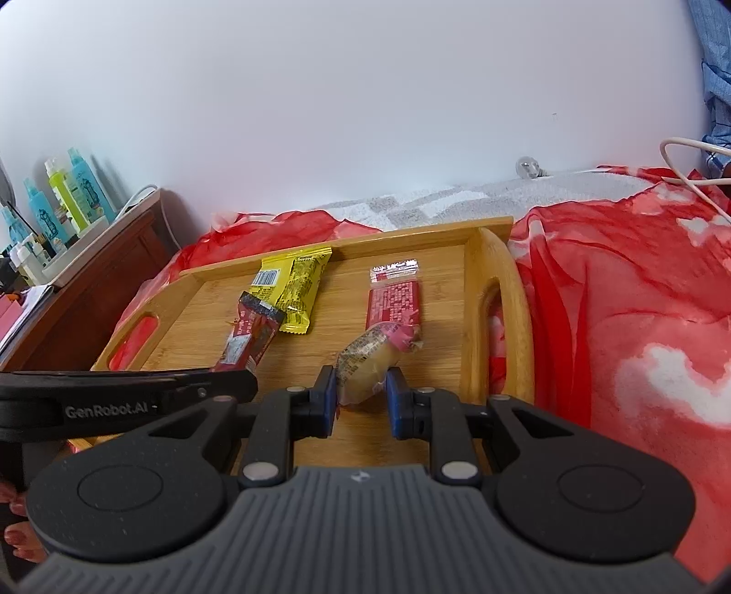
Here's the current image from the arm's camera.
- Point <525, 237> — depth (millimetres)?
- 245 millimeters
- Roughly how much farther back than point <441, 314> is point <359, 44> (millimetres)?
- 145 millimeters
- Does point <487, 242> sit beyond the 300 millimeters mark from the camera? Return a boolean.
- false
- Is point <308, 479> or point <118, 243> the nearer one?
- point <308, 479>
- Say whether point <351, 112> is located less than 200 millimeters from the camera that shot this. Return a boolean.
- false
